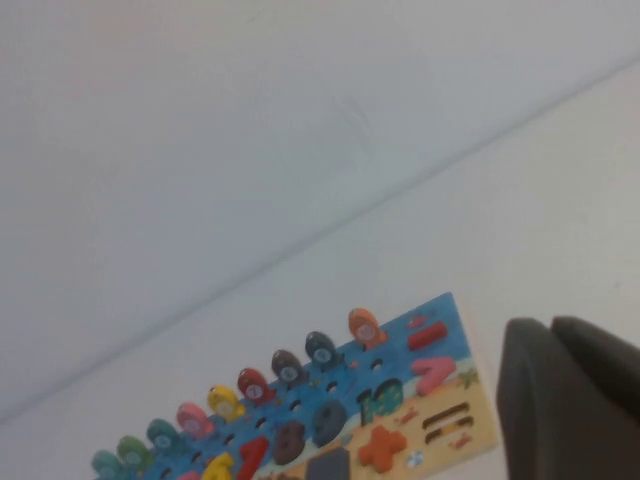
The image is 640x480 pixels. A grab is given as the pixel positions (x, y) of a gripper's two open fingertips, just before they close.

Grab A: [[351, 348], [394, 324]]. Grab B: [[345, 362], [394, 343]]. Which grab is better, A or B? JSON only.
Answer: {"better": "A", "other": "slips"}

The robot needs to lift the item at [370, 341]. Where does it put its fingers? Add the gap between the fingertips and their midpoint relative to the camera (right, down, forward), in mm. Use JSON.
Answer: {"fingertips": [[362, 355], [384, 319]], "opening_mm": 42, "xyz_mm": [53, 77, 516]}

